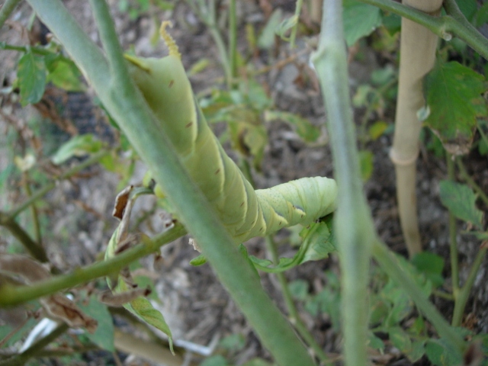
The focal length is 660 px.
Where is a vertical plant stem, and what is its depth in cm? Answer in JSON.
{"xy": [452, 234], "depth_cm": 39.5}
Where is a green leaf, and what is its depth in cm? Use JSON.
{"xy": [31, 78], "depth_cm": 33.3}
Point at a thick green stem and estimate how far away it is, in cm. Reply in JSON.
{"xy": [467, 289], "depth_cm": 34.6}
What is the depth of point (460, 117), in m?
0.320
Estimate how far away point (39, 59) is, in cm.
33.2
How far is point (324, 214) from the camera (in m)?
0.287
